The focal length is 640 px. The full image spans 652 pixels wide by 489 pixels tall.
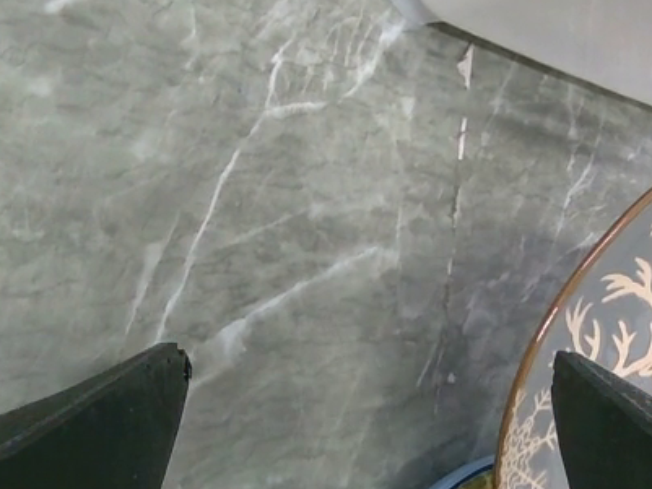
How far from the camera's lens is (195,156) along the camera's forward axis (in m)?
0.251

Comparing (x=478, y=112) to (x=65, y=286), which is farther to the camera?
(x=478, y=112)

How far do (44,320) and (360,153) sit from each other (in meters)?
0.147

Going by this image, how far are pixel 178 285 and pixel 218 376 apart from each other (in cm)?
3.9

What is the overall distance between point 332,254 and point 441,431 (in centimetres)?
10.7

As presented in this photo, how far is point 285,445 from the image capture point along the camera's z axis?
263 mm

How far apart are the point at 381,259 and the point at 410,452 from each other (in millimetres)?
94

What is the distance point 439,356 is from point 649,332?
12.1 centimetres

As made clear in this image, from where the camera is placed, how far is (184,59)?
0.252m

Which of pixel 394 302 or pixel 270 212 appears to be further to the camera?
pixel 394 302

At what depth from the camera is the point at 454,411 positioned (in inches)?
12.37

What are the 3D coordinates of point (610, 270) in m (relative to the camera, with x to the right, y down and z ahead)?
(0.088, 0.008, 0.189)

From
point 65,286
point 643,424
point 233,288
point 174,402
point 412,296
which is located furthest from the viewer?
point 412,296

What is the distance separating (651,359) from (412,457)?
0.427 ft

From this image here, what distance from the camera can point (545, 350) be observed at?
0.185 m

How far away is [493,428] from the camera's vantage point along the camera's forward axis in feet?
1.079

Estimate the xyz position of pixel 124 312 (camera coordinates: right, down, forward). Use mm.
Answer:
(-71, 25, 233)

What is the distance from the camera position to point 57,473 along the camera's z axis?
0.314 ft

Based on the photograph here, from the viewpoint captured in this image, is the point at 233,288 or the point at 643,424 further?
the point at 233,288

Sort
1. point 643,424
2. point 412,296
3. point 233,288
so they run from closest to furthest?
point 643,424
point 233,288
point 412,296

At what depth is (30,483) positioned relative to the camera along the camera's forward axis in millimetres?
89

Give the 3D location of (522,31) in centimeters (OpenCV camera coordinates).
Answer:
(9.1, -9.8, 29.1)

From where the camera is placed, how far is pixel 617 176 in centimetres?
40.5
